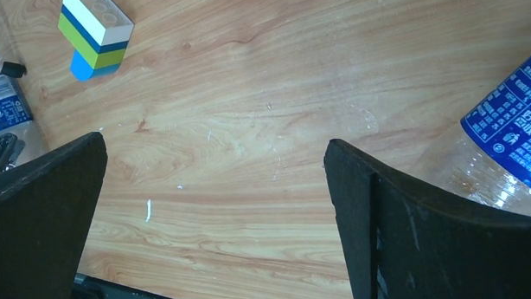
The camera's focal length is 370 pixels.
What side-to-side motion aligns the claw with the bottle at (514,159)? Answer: Estimate: 11.9 cm to the right.
